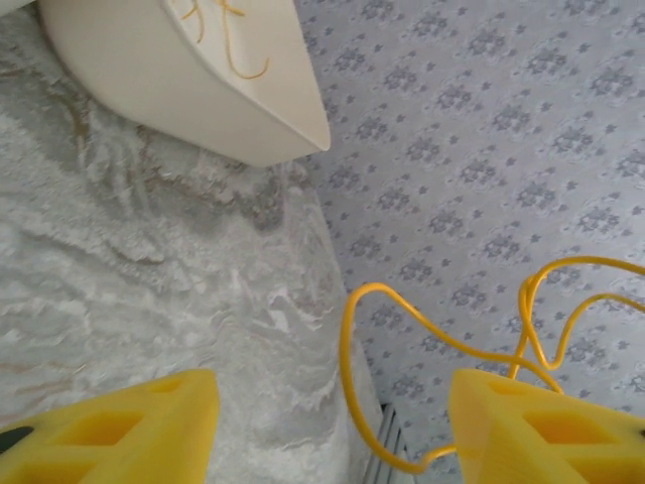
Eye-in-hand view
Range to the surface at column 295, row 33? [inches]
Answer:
About 16 in.
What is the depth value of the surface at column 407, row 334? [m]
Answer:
About 0.62 m.
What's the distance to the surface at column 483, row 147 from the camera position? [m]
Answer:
About 0.58 m.
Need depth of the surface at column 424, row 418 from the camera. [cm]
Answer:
About 62 cm.
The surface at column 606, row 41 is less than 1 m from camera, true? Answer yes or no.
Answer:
Yes.
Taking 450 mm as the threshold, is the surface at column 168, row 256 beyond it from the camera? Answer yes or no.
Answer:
No.
